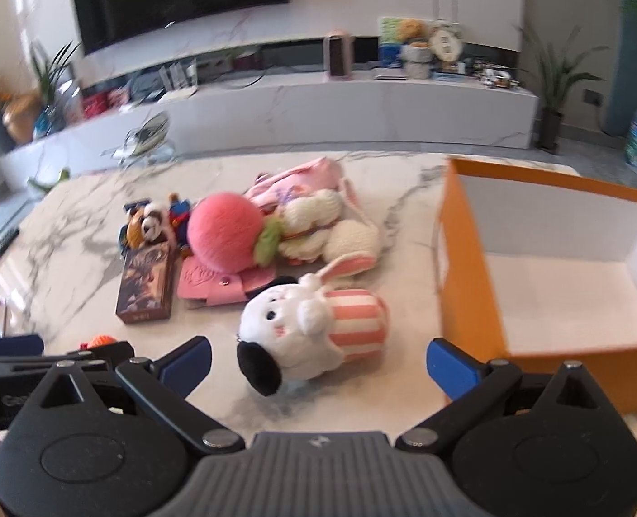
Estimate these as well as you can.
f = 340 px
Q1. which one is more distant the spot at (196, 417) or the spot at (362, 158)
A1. The spot at (362, 158).

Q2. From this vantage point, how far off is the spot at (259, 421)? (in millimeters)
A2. ~242 mm.

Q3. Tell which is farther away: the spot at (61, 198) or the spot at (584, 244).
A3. The spot at (61, 198).

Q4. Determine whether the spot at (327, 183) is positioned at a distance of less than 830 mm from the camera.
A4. Yes.

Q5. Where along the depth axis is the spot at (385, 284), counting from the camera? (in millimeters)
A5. ~340 mm.

